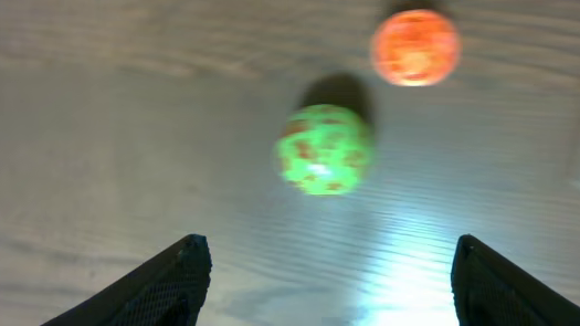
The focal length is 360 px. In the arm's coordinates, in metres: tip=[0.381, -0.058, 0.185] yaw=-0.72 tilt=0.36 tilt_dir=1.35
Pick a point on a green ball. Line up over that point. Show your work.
Green ball: at (325, 147)
Going straight down, the gripper lands at: (361, 147)
Offset right in the image ≈ -0.023 m
Offset up in the image ≈ 0.001 m
Image right, in the arm's axes = (cos(yaw), sin(yaw)) = (cos(-0.72), sin(-0.72)) = (0.752, -0.659)
Image up, in the arm's axes = (-sin(yaw), cos(yaw)) = (0.659, 0.752)
Move = offset right × image right + offset up × image up = -0.023 × (0.752, -0.659) + 0.001 × (0.659, 0.752) = (-0.017, 0.016) m
Target = tip + move = (0.381, -0.058) + (-0.017, 0.016) = (0.364, -0.042) m
Distance to move = √((-0.017)² + 0.016²) = 0.023 m
Lined up before the move (within 0.02 m)? 0.023 ≥ 0.02, so no
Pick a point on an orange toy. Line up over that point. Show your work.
Orange toy: at (415, 40)
Going straight down, the gripper lands at: (361, 147)
Offset right in the image ≈ 0.034 m
Offset up in the image ≈ 0.072 m
Image right, in the arm's axes = (cos(yaw), sin(yaw)) = (cos(-0.72), sin(-0.72)) = (0.752, -0.659)
Image up, in the arm's axes = (-sin(yaw), cos(yaw)) = (0.659, 0.752)
Move = offset right × image right + offset up × image up = 0.034 × (0.752, -0.659) + 0.072 × (0.659, 0.752) = (0.073, 0.032) m
Target = tip + move = (0.381, -0.058) + (0.073, 0.032) = (0.454, -0.026) m
Distance to move = √(0.073² + 0.032²) = 0.080 m
Lined up before the move (within 0.02 m)? 0.080 ≥ 0.02, so no
